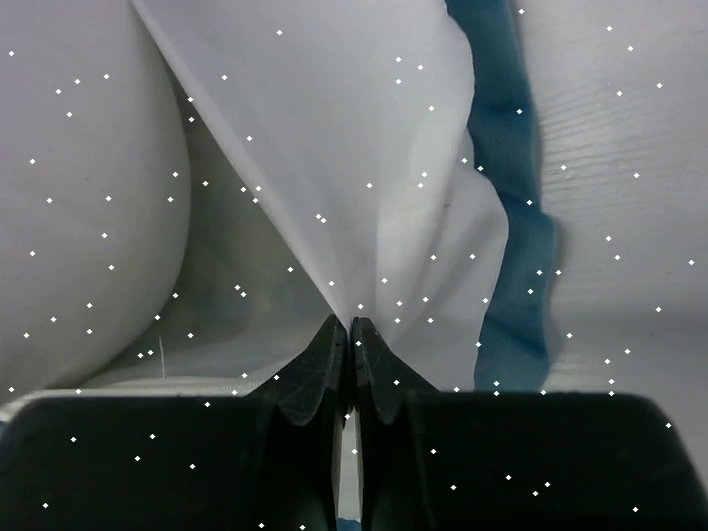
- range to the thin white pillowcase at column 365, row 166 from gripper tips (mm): 65
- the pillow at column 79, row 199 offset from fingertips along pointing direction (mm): 27
